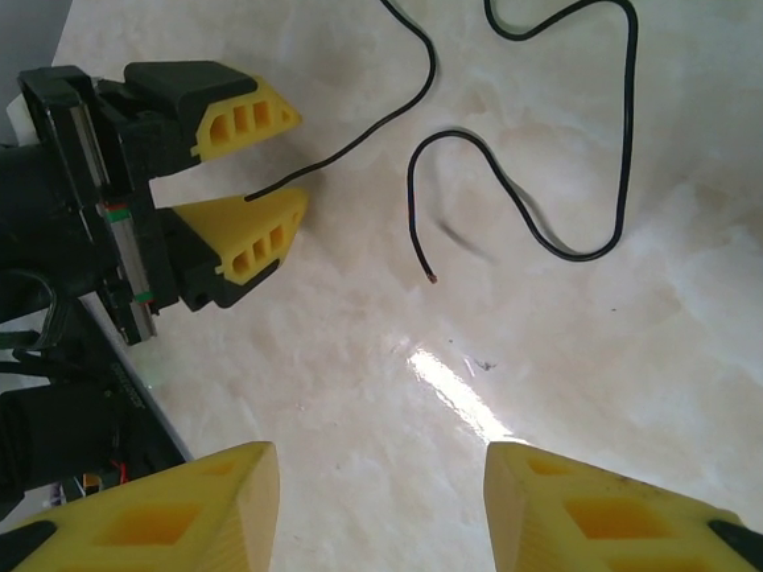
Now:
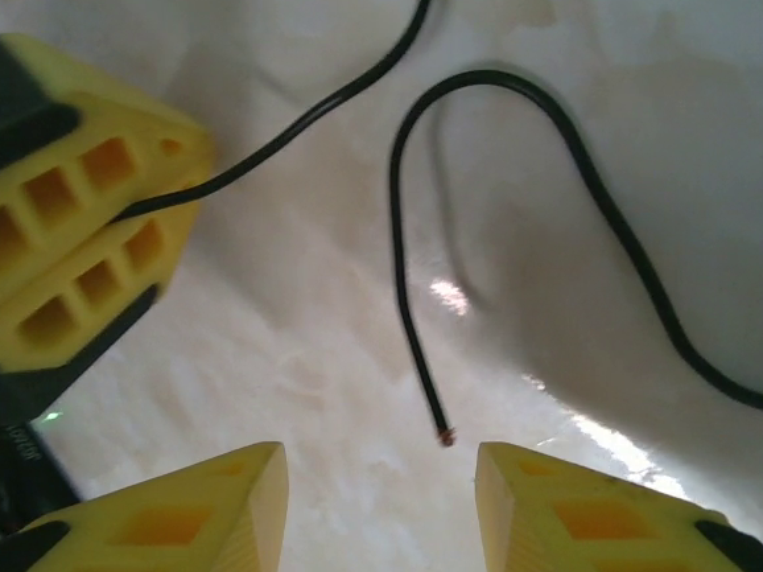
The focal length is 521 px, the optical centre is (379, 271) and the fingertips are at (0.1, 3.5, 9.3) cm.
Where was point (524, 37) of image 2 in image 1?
[473, 118]
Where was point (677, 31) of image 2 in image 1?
[531, 114]
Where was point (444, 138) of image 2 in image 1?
[437, 162]
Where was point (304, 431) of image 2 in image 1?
[352, 334]
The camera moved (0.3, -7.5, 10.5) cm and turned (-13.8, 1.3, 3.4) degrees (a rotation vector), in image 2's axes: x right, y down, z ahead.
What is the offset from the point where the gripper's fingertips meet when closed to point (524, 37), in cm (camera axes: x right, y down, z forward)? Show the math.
In image 1: (473, 118)
Lens distortion: small
With the camera's turn undone = (473, 118) rotated by (13.8, -1.3, -3.4) degrees = (456, -37)
Disparity in y = -37 - 37 = -74 px
Pixels from centre = -37 - 271 = -308 px
Depth = (focal length * move down - pixels from centre * move ahead) / disparity = (521 * (-7.5) - (-308) * 10.5) / (-74) = (-3907.5 - (-3234)) / (-74) = -673.5 / (-74) = 9.1 cm
Right of the camera = (x - centre x) * depth / focal length = (524 - 379) * 9.1 / 521 = 2.5 cm
Down from the camera = (y - centre y) * depth / focal length = (37 - 271) * 9.1 / 521 = -4.1 cm
Offset = (right, down, depth) - fingertips = (2.5, -4.1, 9.1) - (0.1, 3.5, 9.3) = (2.4, -7.6, -0.2) cm
Between the fingers? no
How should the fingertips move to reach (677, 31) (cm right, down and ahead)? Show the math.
In image 1: (531, 114)
Lens distortion: small
With the camera's turn undone = (531, 114) rotated by (13.8, -1.3, -3.4) degrees = (520, -45)
Disparity in x = 520 - 677 = -157 px
Pixels from centre = 520 - 379 = 141 px
Depth = (focal length * move right - pixels from centre * move ahead) / disparity = (521 * 0.3 - 141 * 10.5) / (-157) = (156.3 - 1480.5) / (-157) = -1324.2 / (-157) = 8.4 cm
Right of the camera = (x - centre x) * depth / focal length = (677 - 379) * 8.4 / 521 = 4.8 cm
Down from the camera = (y - centre y) * depth / focal length = (31 - 271) * 8.4 / 521 = -3.9 cm
Offset = (right, down, depth) - fingertips = (4.8, -3.9, 8.4) - (0.1, 3.5, 9.3) = (4.7, -7.4, -0.9) cm
Between the fingers? no
